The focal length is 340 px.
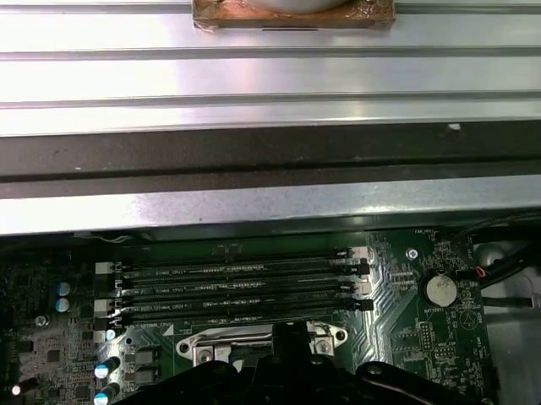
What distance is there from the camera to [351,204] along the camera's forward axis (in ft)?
0.219

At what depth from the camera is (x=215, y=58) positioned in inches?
9.99

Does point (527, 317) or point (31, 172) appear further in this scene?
point (527, 317)

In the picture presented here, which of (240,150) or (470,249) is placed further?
(470,249)

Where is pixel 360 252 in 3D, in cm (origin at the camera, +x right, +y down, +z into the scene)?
(5.7, 2.9, 21.0)

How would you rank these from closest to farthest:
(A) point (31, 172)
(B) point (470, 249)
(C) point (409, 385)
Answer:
(A) point (31, 172) → (C) point (409, 385) → (B) point (470, 249)

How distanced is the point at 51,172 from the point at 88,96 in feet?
0.692

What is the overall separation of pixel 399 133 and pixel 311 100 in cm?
19.9

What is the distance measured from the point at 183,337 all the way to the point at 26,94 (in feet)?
0.660

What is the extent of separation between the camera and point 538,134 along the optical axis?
70mm

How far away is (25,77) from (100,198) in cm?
24.3

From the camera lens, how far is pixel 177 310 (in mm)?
202

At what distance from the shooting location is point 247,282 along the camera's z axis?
207 mm

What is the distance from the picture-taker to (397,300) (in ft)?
0.698

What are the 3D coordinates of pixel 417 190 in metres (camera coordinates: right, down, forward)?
(0.030, -0.003, 0.068)

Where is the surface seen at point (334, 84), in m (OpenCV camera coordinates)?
(0.050, -0.094, 0.257)

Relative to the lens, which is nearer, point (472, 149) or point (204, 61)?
point (472, 149)

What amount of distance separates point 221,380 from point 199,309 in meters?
0.106

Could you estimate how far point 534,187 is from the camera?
6.9cm

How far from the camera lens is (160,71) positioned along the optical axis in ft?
0.811

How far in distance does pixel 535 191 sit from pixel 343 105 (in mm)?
201

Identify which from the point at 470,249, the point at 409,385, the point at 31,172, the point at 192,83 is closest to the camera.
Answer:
the point at 31,172

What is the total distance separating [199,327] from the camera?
0.201 metres
